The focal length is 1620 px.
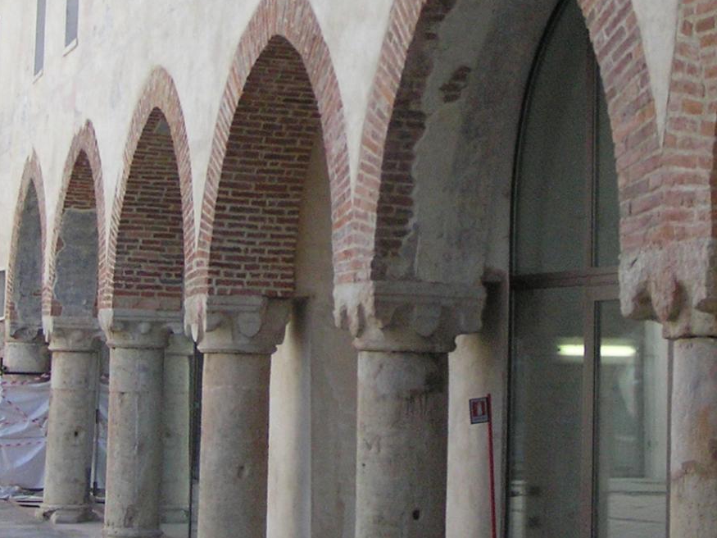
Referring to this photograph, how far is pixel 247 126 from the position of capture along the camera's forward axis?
11.1m

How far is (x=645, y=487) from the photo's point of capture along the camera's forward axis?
7.70 meters

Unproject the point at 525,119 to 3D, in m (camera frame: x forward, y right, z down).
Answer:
(8.84, 0.92, -0.82)

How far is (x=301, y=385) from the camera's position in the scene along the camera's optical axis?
38.8 ft

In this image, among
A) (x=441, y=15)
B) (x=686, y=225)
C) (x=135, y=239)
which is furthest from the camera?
(x=135, y=239)

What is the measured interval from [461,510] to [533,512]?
55cm

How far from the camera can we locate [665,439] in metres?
7.60

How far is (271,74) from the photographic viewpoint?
1082 centimetres

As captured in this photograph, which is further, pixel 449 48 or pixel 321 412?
pixel 321 412

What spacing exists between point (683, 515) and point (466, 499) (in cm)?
357

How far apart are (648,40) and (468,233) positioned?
2960 millimetres

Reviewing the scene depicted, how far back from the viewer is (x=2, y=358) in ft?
65.8

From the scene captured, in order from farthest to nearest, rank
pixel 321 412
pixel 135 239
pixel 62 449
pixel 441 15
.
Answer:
pixel 62 449 → pixel 135 239 → pixel 321 412 → pixel 441 15

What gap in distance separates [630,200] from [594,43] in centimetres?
65

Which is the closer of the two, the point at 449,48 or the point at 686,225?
the point at 686,225

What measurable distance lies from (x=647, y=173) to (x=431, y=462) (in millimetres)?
3181

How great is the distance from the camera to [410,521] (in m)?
8.65

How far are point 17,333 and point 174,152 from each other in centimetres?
710

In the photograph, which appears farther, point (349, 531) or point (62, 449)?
point (62, 449)

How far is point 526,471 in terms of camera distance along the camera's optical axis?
8.84m

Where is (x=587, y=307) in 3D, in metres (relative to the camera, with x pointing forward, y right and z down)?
(8.27, 1.16, 0.19)

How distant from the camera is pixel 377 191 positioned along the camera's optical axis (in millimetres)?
8542

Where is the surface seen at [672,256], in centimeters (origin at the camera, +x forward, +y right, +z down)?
(568, 110, -4)
